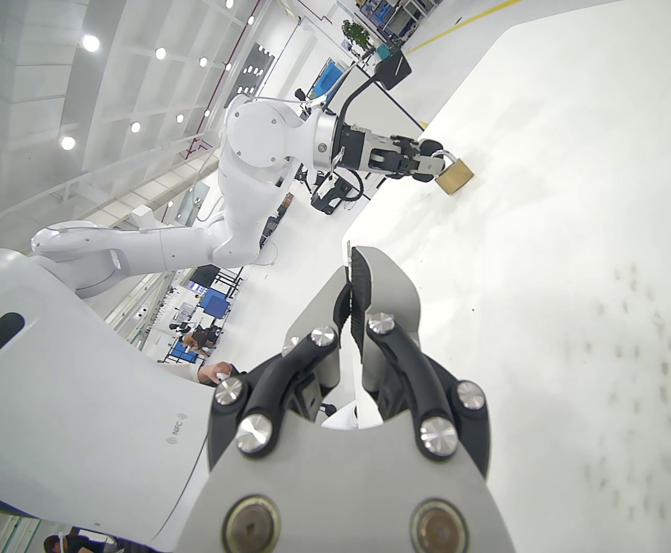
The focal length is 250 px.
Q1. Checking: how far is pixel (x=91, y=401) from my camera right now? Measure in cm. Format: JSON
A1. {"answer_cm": 26.6}

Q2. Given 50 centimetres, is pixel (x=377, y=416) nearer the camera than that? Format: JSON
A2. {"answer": true}

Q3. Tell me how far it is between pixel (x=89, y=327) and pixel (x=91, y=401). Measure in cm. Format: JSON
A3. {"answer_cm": 10.3}

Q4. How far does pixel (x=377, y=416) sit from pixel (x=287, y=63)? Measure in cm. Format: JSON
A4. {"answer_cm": 674.2}

